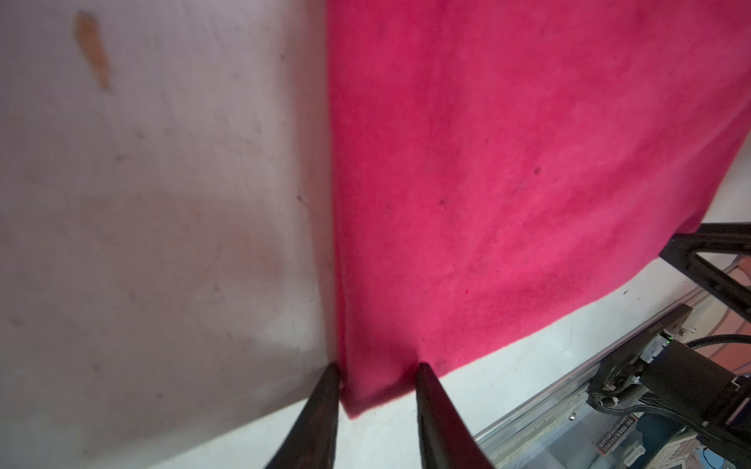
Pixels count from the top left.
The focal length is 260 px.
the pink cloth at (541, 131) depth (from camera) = 6.9 cm.
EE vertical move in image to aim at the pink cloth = Up.
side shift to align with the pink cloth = 4.4 cm to the right.
